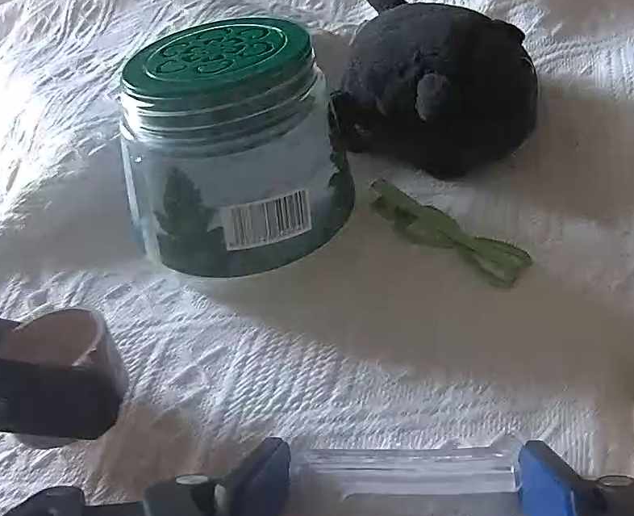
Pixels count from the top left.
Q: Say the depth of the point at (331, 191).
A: From the lens, the point at (331, 191) is about 202 mm away.
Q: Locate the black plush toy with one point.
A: (440, 86)
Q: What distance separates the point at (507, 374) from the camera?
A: The distance between the lens and the point at (507, 374) is 176 mm.
